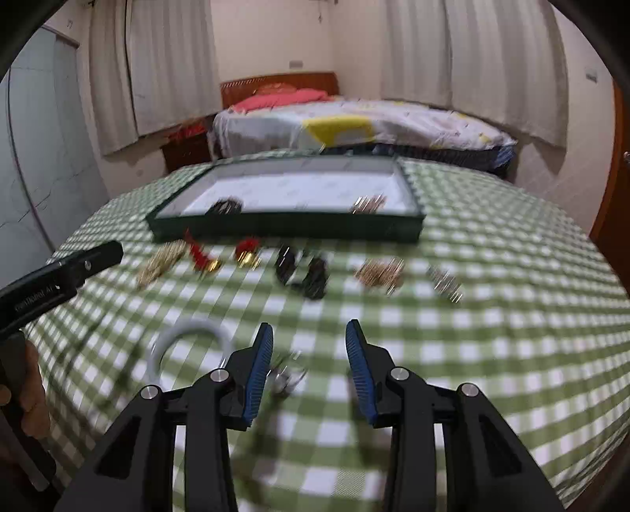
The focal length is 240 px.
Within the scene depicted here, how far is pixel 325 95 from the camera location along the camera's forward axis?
74.63 inches

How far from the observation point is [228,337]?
0.157 metres

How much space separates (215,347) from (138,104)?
8.442 ft

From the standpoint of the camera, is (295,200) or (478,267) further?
(295,200)

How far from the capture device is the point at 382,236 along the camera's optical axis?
22.0 centimetres

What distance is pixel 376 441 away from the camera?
0.100 metres

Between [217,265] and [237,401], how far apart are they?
0.570 ft

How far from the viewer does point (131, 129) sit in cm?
156.5

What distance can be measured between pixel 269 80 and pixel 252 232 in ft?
8.711

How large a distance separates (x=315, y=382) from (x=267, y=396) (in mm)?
30

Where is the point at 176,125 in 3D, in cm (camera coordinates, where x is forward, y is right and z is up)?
(181.8, -129.8, 144.0)

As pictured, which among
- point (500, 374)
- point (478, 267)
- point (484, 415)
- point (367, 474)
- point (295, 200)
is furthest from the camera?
point (295, 200)

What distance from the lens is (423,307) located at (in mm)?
166

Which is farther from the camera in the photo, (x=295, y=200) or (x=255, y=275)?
(x=295, y=200)

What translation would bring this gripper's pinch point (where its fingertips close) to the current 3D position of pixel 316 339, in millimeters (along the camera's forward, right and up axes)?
(28, 5, -9)

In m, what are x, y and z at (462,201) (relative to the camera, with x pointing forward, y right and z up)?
(0.295, 0.232, 0.103)

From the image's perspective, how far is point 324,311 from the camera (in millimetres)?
174

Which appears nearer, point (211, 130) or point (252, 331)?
point (252, 331)

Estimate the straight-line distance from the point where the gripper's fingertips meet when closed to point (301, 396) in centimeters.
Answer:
3.7

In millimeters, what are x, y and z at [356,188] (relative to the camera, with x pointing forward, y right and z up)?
(331, 71, 119)

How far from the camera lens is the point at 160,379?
0.135 m

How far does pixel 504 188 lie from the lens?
0.345 meters

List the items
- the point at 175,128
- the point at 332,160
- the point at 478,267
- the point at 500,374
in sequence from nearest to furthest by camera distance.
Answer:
the point at 500,374
the point at 478,267
the point at 332,160
the point at 175,128

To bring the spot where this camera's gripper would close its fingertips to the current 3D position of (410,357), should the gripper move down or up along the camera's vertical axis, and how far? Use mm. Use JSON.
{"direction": "down", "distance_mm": 19}

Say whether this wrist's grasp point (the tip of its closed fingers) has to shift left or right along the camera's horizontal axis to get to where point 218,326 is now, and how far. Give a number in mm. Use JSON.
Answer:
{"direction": "left", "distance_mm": 66}

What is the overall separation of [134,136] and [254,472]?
264.8cm

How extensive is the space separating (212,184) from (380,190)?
0.297 metres
